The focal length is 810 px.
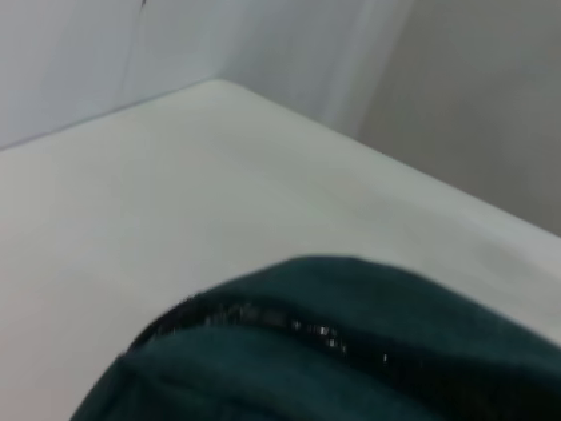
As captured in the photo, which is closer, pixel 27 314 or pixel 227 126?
pixel 27 314

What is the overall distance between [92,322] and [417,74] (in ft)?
3.969

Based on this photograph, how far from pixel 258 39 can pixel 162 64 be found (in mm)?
208

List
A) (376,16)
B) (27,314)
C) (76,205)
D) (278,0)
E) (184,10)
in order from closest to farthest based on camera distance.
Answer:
(27,314), (76,205), (184,10), (278,0), (376,16)

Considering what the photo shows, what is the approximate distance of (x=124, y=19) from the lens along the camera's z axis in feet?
2.105

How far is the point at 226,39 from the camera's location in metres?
0.849

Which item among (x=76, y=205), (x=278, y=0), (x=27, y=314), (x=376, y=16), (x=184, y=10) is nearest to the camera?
(x=27, y=314)

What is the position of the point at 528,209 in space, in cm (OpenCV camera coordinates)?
(48.0, -0.3, 160.3)

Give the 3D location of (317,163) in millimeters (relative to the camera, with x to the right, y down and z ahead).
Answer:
(37, -47, 810)

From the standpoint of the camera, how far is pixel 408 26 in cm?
155.2

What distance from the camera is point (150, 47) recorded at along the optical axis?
2.317 feet

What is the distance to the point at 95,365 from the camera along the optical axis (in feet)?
1.464

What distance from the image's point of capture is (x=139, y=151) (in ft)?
2.259

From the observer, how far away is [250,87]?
0.999 meters

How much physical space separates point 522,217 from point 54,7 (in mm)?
1245

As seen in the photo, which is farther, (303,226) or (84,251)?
(303,226)

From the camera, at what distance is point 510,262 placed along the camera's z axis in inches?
30.25

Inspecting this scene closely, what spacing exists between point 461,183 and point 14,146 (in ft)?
3.834

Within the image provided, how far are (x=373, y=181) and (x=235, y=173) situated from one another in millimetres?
168

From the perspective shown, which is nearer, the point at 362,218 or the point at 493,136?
the point at 362,218

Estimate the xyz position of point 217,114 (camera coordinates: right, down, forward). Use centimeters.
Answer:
(-6.5, -9.8, 82.7)

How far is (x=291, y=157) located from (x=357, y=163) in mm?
83

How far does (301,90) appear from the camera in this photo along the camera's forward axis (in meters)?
1.186
